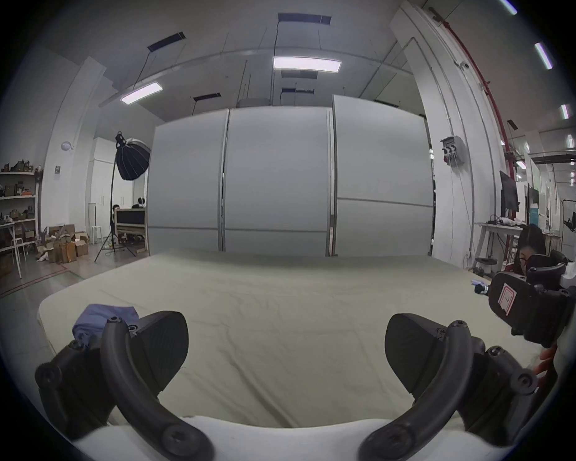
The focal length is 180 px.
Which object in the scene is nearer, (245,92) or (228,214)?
(228,214)

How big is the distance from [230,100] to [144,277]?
26.085ft

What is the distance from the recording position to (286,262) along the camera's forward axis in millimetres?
1044

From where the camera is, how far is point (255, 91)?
542.6 cm

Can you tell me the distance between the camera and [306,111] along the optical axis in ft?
4.834

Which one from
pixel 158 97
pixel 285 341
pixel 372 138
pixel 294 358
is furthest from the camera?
pixel 158 97

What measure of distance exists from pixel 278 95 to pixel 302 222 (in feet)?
22.552

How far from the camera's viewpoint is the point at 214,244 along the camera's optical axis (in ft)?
5.254

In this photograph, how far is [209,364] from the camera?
0.271m

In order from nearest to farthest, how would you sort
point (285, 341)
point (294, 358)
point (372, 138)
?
1. point (294, 358)
2. point (285, 341)
3. point (372, 138)

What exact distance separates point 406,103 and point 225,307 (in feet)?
28.644

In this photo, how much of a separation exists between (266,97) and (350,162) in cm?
664.0

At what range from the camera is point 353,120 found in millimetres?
1462

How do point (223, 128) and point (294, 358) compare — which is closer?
point (294, 358)

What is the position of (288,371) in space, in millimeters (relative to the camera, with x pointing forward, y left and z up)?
(279, 0, -279)

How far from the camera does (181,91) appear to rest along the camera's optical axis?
460.6cm

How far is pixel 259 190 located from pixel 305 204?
0.427m

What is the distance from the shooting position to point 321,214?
5.152 ft

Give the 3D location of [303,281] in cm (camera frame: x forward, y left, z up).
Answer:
(74.3, -6.6, -22.2)

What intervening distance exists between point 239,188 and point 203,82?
635.4 cm

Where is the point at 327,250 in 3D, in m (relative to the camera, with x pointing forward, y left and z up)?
(1.604, -0.369, -0.188)

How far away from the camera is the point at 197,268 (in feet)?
2.686

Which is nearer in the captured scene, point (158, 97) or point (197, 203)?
point (197, 203)
